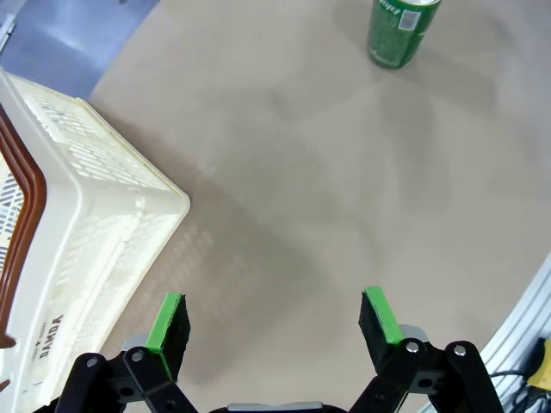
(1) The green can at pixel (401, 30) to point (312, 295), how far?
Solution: 10.3 in
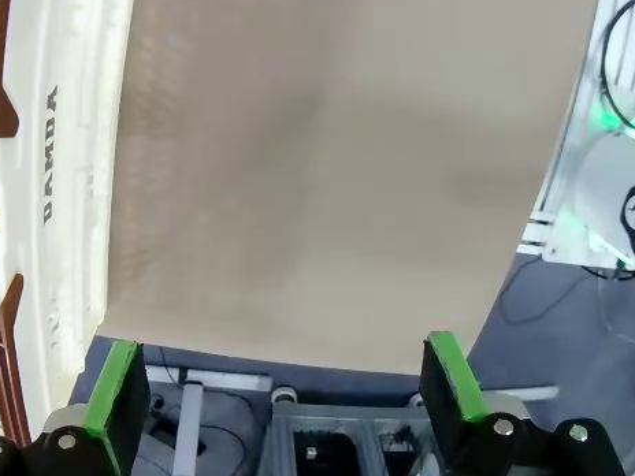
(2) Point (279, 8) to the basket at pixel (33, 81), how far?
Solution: 8.0 in
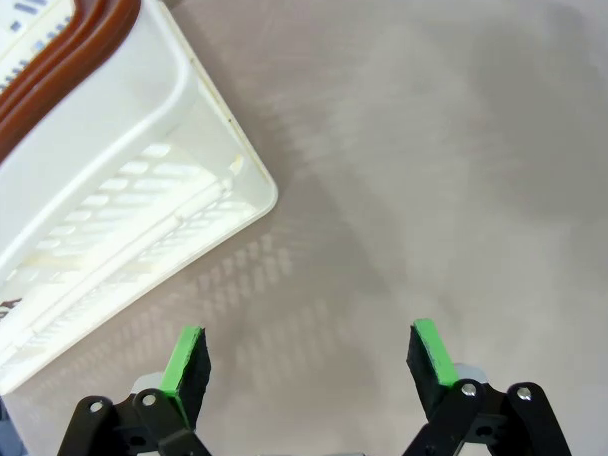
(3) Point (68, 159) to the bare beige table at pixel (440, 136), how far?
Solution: 9.6 in
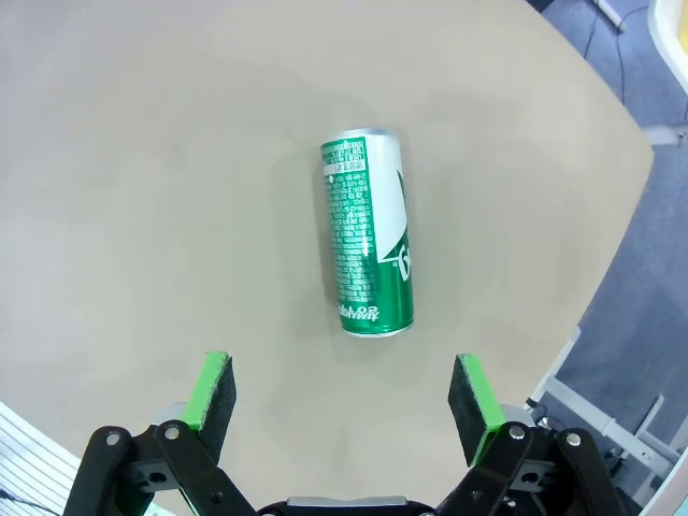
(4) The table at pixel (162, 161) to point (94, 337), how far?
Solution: 5.9 in
